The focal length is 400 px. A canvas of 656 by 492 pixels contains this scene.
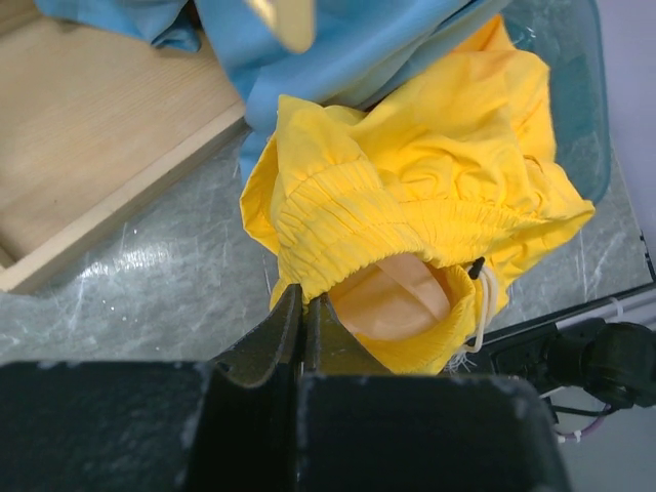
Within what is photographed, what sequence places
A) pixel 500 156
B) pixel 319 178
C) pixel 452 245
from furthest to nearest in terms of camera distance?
1. pixel 500 156
2. pixel 452 245
3. pixel 319 178

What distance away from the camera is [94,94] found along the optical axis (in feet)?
1.383

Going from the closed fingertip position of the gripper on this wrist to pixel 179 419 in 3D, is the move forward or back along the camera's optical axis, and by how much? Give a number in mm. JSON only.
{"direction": "back", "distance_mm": 117}

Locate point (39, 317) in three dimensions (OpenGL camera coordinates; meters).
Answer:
(-0.275, -0.066, -0.380)

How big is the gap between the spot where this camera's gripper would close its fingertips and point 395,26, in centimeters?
13.8

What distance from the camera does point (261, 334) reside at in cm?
9.7

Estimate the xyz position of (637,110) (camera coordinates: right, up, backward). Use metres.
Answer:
(0.509, 0.227, -0.650)

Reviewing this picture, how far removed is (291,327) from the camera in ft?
0.335

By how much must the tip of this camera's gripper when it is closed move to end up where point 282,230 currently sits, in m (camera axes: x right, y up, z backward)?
(-0.011, 0.025, -0.003)

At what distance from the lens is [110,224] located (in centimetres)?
38.4

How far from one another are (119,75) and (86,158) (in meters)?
0.100

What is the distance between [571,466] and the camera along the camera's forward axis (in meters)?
0.527

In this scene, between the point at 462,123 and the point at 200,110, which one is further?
the point at 200,110

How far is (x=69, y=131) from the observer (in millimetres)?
409

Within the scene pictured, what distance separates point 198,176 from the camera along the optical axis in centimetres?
44.4

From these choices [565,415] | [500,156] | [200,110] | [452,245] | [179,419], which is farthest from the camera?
[565,415]

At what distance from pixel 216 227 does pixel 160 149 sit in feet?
0.338

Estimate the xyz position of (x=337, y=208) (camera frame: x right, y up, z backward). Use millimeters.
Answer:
(4, 15, -148)

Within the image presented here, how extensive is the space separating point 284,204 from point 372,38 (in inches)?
4.36

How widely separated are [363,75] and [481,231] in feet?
0.404

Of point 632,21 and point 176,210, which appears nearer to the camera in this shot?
point 176,210

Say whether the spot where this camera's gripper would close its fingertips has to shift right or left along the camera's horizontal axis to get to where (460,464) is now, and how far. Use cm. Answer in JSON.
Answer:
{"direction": "right", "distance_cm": 1.6}

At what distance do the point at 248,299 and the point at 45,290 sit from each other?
0.642ft

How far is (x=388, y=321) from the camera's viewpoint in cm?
21.0

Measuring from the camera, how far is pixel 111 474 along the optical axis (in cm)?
3.0

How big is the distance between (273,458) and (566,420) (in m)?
0.610

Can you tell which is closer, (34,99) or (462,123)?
(462,123)
